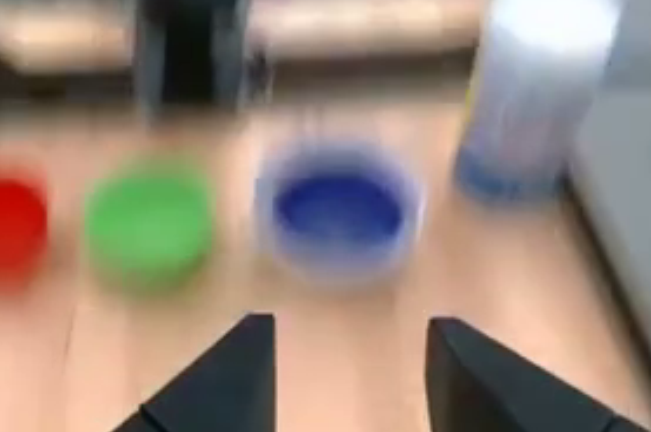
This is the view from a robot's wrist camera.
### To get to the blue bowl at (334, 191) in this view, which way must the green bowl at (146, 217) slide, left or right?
Right

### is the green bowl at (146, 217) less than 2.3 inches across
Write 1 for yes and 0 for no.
0

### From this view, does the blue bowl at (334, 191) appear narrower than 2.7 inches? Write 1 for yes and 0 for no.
0

